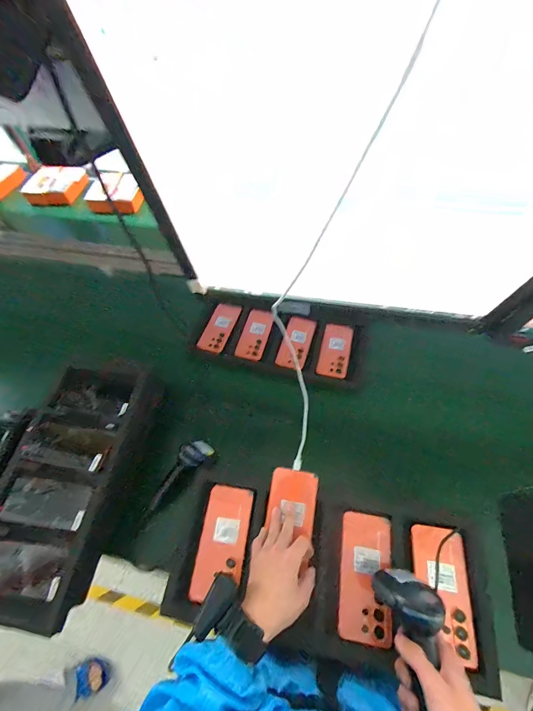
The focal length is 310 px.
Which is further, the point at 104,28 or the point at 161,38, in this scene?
the point at 161,38

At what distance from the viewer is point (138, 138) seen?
0.232 metres

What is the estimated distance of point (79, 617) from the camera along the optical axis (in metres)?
1.169

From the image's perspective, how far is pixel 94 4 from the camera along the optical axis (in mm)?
172

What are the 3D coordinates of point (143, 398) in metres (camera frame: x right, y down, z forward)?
(-0.298, 0.104, 0.746)

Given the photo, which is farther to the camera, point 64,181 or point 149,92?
point 64,181

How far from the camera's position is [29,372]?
95.2 cm

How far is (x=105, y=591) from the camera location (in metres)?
1.233

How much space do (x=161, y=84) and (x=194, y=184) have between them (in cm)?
8.0

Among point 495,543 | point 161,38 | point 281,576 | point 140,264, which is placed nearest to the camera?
point 161,38

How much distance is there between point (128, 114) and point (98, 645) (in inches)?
65.17

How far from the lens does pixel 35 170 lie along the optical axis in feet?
4.312

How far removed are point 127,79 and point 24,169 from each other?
1673 mm

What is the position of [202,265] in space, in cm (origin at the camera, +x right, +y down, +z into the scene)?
(-7.7, -10.9, 37.2)

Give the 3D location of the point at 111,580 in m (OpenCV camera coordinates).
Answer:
(-0.629, 0.913, 1.252)

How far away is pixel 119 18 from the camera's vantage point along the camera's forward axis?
190 mm

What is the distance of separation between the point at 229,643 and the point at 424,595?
247 millimetres

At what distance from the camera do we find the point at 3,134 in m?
1.480

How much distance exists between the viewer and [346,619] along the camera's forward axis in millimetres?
470

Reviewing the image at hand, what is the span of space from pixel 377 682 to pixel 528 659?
33.3cm

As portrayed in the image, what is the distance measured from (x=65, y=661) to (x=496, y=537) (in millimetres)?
1463

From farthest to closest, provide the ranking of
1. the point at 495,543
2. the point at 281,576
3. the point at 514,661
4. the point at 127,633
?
the point at 127,633 → the point at 495,543 → the point at 514,661 → the point at 281,576

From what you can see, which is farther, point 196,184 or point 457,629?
point 457,629
